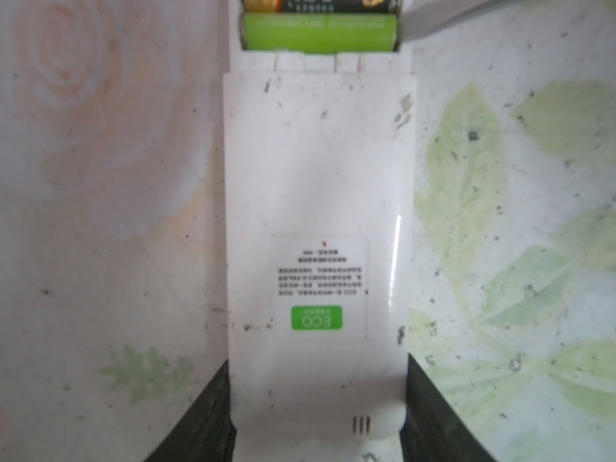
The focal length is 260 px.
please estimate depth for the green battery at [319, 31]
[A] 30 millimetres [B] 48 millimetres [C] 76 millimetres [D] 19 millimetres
C
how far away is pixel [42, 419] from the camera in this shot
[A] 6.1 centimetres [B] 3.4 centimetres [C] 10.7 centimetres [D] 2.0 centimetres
C
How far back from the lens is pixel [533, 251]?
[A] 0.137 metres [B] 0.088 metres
B
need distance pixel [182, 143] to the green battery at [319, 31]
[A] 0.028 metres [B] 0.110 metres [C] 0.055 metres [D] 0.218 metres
C
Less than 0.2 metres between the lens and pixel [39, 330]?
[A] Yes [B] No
A
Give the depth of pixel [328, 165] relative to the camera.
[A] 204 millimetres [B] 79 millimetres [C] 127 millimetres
B
